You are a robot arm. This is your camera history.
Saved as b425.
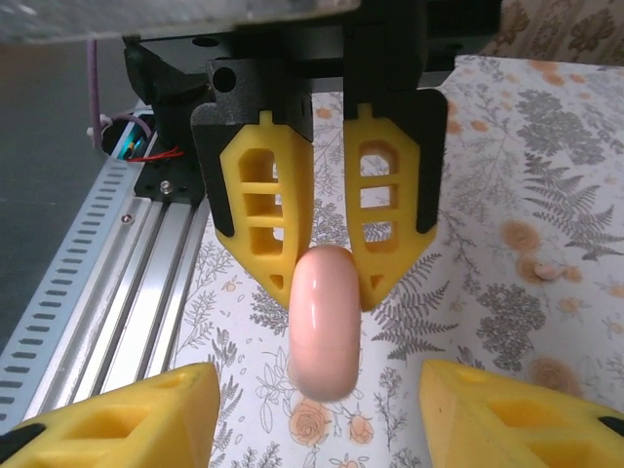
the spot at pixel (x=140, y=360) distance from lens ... 11.8 inches
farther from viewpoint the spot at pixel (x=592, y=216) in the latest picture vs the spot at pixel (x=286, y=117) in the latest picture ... the spot at pixel (x=592, y=216) in the latest picture
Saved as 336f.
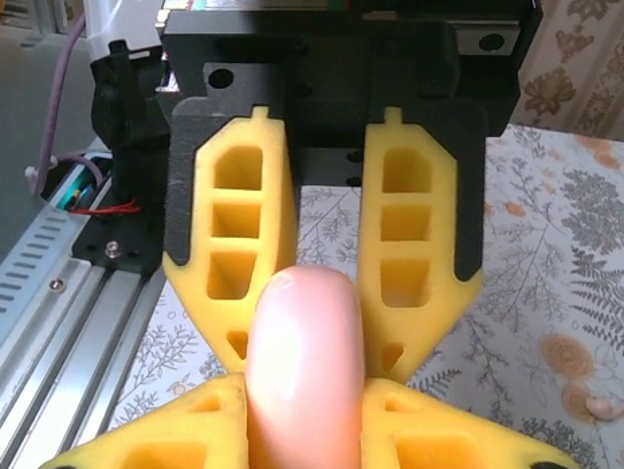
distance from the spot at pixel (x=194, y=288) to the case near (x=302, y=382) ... 1.6 inches
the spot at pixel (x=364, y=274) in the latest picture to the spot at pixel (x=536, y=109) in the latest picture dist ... 28.5 inches
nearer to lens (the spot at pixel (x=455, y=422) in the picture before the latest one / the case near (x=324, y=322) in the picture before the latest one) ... the spot at pixel (x=455, y=422) in the picture before the latest one
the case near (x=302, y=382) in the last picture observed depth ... 3.2 inches
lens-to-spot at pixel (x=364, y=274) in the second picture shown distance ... 4.4 inches
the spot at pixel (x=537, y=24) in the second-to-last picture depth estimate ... 24.7 inches
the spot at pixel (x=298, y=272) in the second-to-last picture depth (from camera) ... 4.4 inches
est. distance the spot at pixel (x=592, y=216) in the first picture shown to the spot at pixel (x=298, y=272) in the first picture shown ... 16.9 inches
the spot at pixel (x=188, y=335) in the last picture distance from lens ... 15.2 inches
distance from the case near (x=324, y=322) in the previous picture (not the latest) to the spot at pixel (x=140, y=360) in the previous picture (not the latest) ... 10.1 inches
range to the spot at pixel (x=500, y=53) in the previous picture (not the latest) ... 26.3 inches
